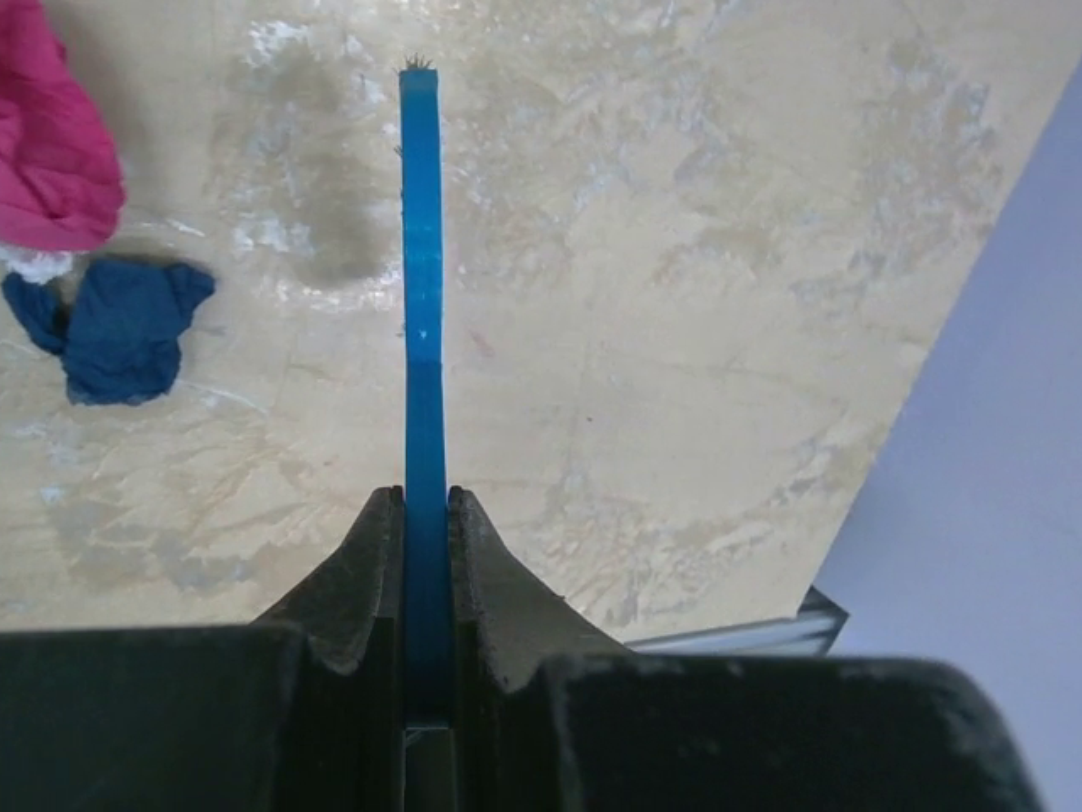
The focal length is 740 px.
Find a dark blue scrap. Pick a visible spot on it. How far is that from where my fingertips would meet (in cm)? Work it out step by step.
Where the fingertips would meet: at (425, 546), depth ≈ 14.8 cm
Dark blue scrap: at (109, 337), depth ≈ 23.1 cm
Ahead = object depth − fingertip depth = 23.1 − 14.8 = 8.3 cm
Right of the fingertips ≈ -10.1 cm
Down from the fingertips ≈ -5.1 cm
Total distance = √(ahead² + right² + down²) = √(8.3² + (-10.1)² + (-5.1)²) = 14.0 cm
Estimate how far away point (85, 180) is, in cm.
19.5
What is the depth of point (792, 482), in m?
0.424
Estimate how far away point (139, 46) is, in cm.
21.4
